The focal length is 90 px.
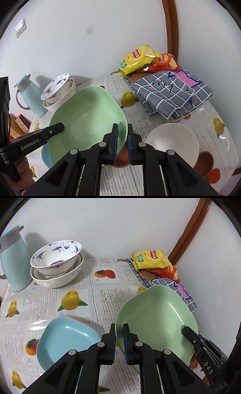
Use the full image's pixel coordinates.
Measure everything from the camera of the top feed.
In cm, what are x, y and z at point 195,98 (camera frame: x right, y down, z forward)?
(24.6, -1.6, 24.1)

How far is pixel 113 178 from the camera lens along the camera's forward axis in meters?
0.167

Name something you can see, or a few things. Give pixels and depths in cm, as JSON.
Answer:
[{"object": "plain white bowl", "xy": [173, 143], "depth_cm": 18.3}, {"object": "folded grey checked cloth", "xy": [173, 91], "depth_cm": 27.1}]

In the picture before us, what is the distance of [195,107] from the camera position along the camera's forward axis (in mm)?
227

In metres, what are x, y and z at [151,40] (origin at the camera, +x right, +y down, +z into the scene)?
(0.168, -0.357, 0.423)

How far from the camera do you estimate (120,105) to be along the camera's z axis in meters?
0.317

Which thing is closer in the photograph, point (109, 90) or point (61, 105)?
point (61, 105)

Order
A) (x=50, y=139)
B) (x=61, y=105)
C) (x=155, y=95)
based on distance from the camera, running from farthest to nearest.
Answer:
(x=155, y=95), (x=61, y=105), (x=50, y=139)

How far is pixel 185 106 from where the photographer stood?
0.775ft

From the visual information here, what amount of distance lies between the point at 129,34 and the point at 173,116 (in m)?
0.430

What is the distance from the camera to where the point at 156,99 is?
0.758 feet

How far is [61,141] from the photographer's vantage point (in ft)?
0.443

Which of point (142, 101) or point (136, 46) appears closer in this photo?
point (142, 101)

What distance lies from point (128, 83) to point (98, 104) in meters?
0.239

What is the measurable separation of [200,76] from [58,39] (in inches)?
29.39

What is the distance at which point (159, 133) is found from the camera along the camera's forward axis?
182 millimetres

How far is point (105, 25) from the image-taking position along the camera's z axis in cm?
31.9

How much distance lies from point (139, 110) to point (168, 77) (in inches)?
6.29
